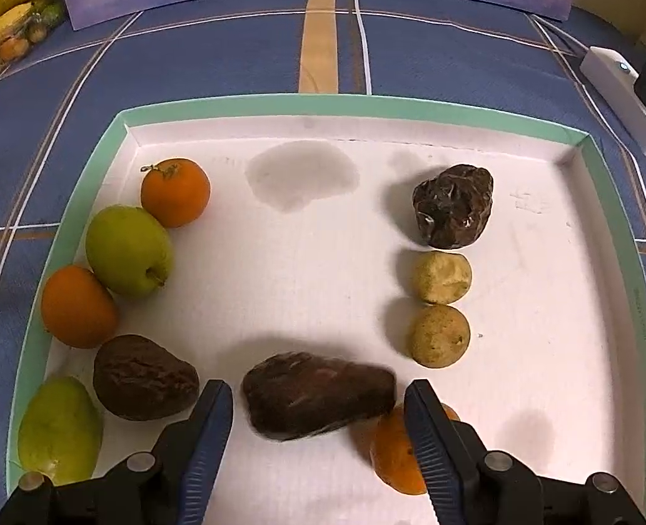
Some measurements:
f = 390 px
How far is the green mango @ [60, 432] from me, looking through this camera?
around 11.3 cm
How far is the dark wrapped fruit @ [454, 205] from me, looking through this camera?
around 15.7 cm
How far is the dark brown fruit @ [317, 401] from me, looking through this camera?
around 10.7 cm
How far is the orange @ [395, 454] from me, looking through this camera?
around 11.7 cm
How far is the green apple @ [129, 251] from me, looking through this camera?
around 14.5 cm
